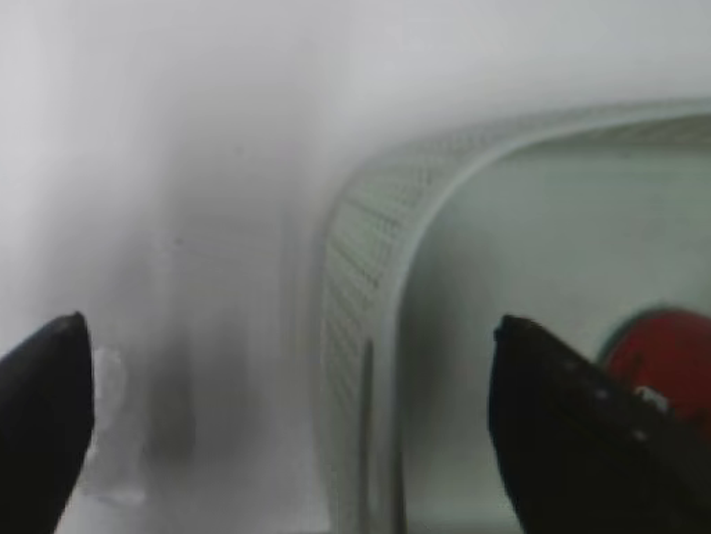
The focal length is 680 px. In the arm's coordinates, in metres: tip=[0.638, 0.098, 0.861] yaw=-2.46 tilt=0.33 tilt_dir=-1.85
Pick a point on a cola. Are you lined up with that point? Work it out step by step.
Cola: pixel (664, 354)
Going straight down, the gripper lands at: (209, 246)
Gap right in the image ~ 0.134 m
Gap up in the image ~ -0.032 m
Image right, in the arm's axes = (cos(yaw), sin(yaw)) = (cos(-2.46), sin(-2.46)) = (-0.777, -0.630)
Image up, in the arm's axes = (-sin(yaw), cos(yaw)) = (0.630, -0.777)
Move = gap right * image right + gap up * image up = 0.134 * (-0.777, -0.630) + (-0.032) * (0.630, -0.777) = (-0.124, -0.060) m
Goal = tip + move = (0.638, 0.098) + (-0.124, -0.060) = (0.514, 0.038) m
Distance to move = sqrt((-0.124)**2 + (-0.060)**2) = 0.138 m
Lined up (within 0.02 m)? 0.138 >= 0.02, so no
